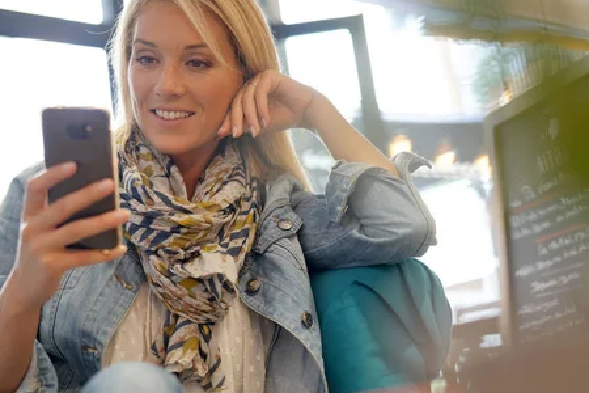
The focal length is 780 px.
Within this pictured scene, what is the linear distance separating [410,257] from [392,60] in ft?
4.28

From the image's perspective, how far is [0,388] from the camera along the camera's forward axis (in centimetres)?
85

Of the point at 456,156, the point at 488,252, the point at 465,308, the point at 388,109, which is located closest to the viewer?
the point at 465,308

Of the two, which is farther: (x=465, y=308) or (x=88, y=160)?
(x=88, y=160)

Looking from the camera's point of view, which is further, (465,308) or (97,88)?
(97,88)

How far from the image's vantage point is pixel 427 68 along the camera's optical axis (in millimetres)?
266

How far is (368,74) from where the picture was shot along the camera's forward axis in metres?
2.57

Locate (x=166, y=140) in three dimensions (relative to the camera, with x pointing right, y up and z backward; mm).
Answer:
(-179, 78, -1092)

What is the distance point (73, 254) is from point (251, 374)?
364 millimetres

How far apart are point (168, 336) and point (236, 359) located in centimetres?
9

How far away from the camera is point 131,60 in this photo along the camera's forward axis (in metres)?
1.12

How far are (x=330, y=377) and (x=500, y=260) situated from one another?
2.40 ft

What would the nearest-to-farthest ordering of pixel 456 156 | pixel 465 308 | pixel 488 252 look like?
pixel 465 308 < pixel 488 252 < pixel 456 156

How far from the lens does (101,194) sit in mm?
707

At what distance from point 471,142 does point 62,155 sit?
0.53 meters

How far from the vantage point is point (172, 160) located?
3.76 feet

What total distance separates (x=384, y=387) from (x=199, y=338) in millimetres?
239

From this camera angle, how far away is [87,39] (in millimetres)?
2699

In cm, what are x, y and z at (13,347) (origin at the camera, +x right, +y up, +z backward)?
(-30, -16, -83)

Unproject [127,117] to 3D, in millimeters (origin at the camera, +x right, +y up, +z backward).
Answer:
(-255, 121, -1192)

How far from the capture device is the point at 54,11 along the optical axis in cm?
273

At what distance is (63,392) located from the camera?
0.97 meters

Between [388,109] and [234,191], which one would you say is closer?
[234,191]
